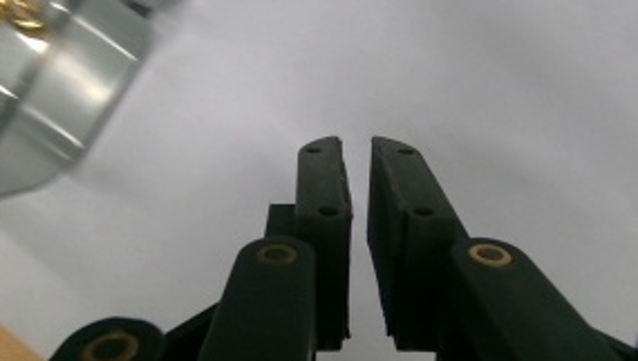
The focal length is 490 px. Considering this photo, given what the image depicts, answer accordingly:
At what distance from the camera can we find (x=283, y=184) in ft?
0.479

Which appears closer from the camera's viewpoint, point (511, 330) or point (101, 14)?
point (511, 330)

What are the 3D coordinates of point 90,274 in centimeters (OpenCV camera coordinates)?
(-7.2, 3.0, 15.3)

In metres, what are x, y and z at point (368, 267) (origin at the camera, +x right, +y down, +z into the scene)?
(0.014, 0.025, 0.142)

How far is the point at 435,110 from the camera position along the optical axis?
0.460 ft

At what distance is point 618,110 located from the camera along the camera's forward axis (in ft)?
0.450

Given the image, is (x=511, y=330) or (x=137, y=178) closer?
(x=511, y=330)

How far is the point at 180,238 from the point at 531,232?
0.105 m

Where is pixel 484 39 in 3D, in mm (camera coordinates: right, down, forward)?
(47, -40, 137)

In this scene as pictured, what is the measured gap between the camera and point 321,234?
7.6 cm

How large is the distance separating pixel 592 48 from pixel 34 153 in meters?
0.167

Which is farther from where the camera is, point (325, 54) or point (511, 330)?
point (325, 54)

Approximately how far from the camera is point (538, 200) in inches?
5.59

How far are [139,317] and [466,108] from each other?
0.389 feet

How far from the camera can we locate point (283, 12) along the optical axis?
0.139 m

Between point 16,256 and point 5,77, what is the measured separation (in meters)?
0.056

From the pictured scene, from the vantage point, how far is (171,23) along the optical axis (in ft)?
0.462

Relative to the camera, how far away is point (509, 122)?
5.49 inches

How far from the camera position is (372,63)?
0.457ft

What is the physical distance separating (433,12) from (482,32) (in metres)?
0.015

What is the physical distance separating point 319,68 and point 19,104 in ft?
0.302
